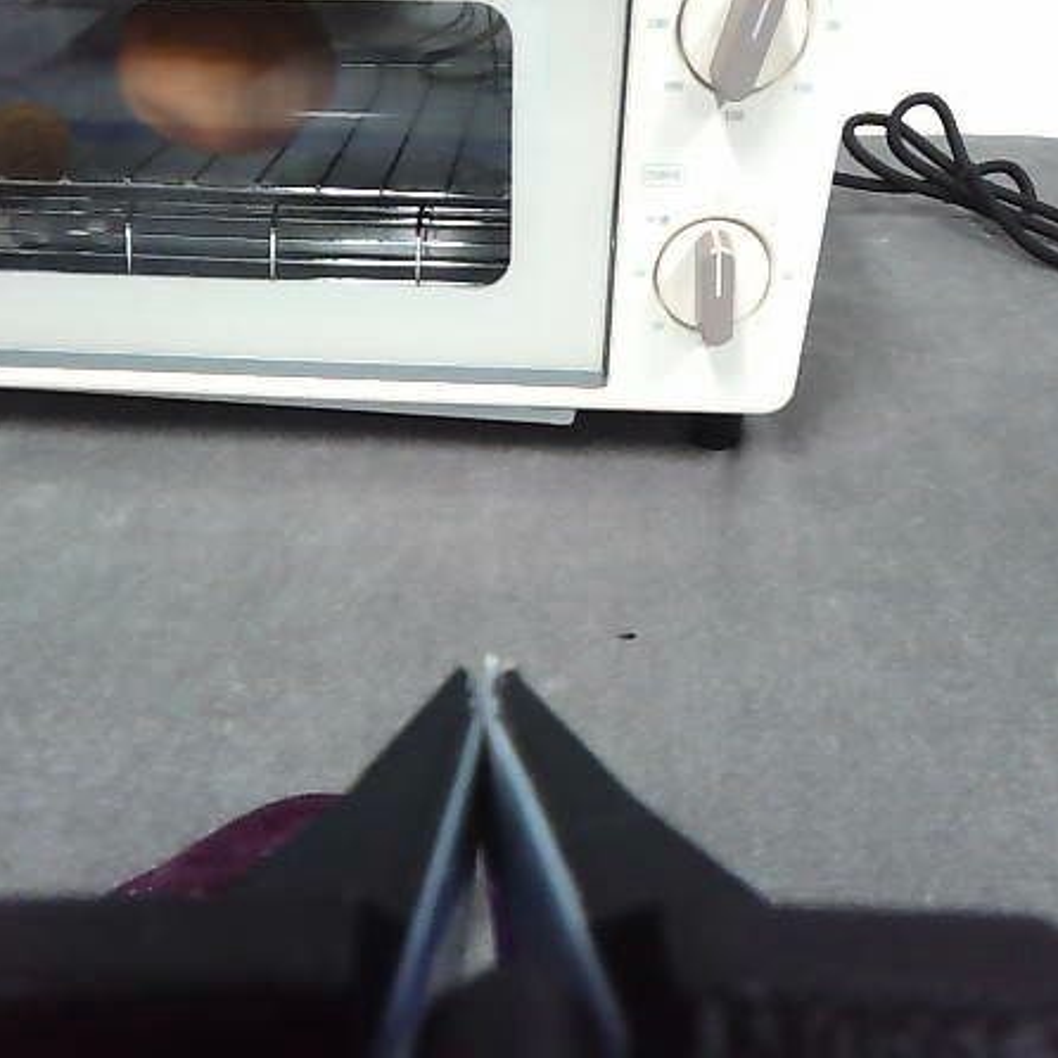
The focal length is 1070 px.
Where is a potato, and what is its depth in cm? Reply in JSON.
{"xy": [226, 67], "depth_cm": 32.7}
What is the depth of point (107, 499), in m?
0.371
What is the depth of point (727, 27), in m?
0.298
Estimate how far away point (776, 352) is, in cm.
36.1
